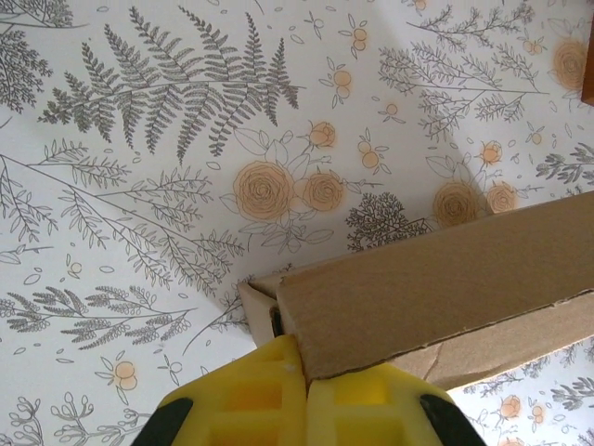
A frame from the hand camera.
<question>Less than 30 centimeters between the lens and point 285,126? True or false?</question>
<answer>True.</answer>
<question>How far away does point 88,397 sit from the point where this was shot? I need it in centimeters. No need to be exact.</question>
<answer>About 21 centimeters.</answer>
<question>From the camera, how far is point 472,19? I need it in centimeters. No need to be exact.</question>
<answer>It's 29 centimeters away.</answer>
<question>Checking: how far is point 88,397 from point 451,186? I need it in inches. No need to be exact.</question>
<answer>I get 11 inches.</answer>
